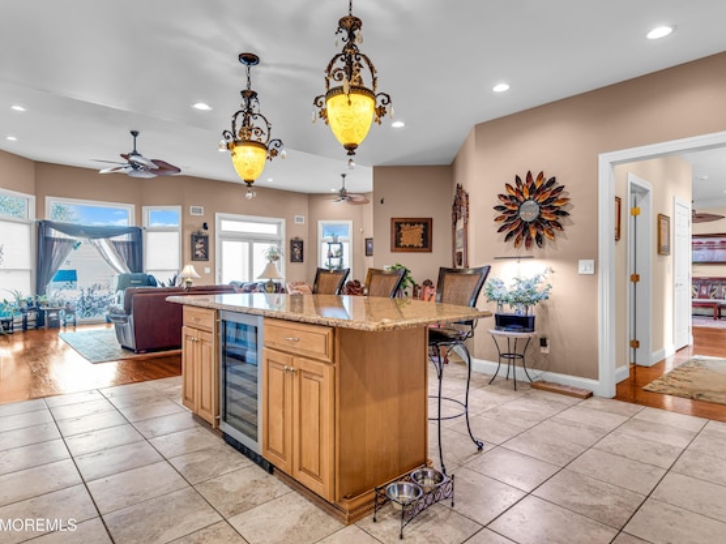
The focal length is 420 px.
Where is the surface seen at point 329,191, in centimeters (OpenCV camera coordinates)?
(-84, -203, 1056)

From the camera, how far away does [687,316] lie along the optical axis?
605cm

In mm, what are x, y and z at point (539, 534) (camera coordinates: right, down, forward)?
(745, 1104, 1771)

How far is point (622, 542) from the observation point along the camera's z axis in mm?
1722

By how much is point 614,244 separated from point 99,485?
4.15m

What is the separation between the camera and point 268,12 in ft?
8.77

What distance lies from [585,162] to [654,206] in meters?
1.76

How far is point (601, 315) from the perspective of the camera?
3.75 metres

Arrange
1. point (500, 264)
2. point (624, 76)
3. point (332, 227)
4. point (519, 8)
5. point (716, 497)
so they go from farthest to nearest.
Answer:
point (332, 227), point (500, 264), point (624, 76), point (519, 8), point (716, 497)

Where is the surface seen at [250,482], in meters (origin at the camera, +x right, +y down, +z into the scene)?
(-0.59, 1.10, 2.21)

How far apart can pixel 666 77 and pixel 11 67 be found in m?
5.25

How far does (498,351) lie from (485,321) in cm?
54

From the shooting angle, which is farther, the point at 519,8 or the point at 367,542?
the point at 519,8

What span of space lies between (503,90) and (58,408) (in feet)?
15.2

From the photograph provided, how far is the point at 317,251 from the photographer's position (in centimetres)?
1083

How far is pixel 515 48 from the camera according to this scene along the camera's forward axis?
10.2 ft

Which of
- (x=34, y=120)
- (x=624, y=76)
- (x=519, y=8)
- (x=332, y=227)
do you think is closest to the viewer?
(x=519, y=8)

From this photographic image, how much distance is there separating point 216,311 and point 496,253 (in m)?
3.00

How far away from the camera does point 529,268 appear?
4.24 m

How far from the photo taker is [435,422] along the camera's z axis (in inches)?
122

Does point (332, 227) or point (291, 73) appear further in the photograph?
point (332, 227)

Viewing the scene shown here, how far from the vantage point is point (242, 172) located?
3.59 m
